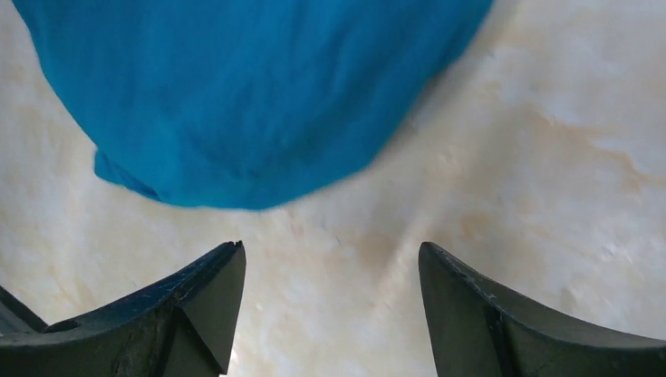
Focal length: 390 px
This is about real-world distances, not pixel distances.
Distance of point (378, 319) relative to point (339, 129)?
It's about 97mm.
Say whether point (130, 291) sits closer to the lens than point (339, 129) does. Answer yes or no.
No
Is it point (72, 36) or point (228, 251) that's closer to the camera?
Should be point (228, 251).
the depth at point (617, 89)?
It's 145mm away.
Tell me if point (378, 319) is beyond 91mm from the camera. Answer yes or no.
Yes
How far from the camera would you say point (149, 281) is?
About 252mm.
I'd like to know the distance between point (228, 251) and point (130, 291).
It comes to 171mm.
